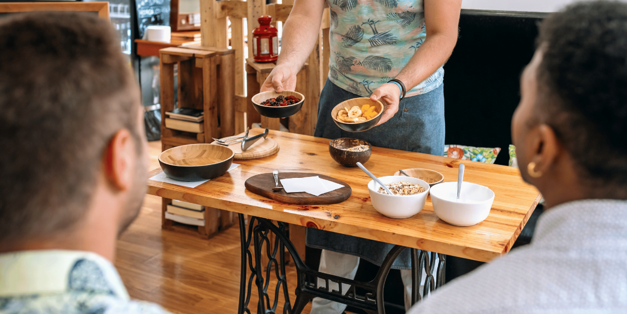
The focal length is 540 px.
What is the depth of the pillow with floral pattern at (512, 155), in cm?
277.5
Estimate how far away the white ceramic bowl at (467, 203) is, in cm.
137.6
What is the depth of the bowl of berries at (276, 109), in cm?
185.7
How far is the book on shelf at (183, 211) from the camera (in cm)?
323.1
